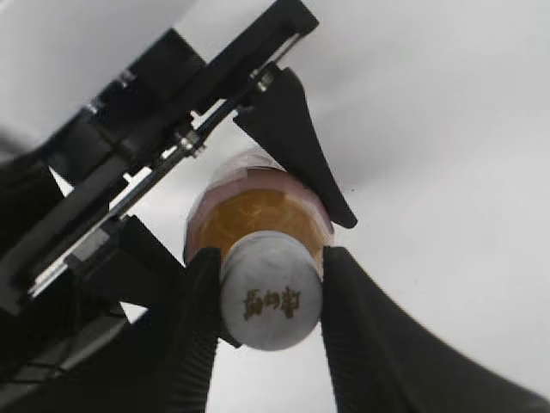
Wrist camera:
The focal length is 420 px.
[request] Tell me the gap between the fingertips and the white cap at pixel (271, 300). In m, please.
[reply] Something like 0.008 metres.
